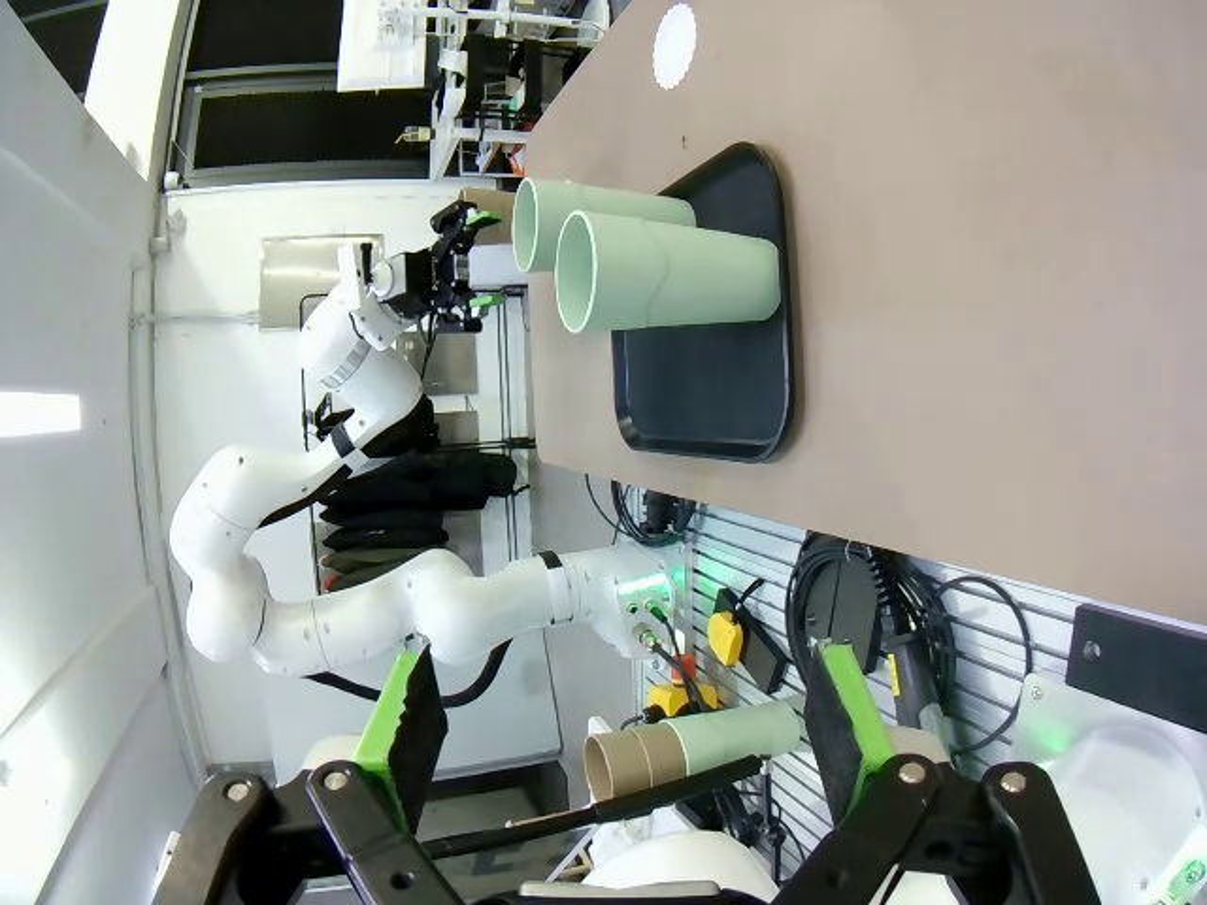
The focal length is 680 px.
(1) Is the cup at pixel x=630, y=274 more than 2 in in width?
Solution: yep
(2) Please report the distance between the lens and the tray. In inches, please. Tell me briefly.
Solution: Measured from the camera, the tray is 25.0 in away.
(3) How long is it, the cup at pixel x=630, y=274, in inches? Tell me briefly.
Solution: From one end to the other, the cup at pixel x=630, y=274 is roughly 6.7 in.
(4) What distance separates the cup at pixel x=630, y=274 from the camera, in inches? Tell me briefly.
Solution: From where the picture was taken, the cup at pixel x=630, y=274 is about 17.4 in away.
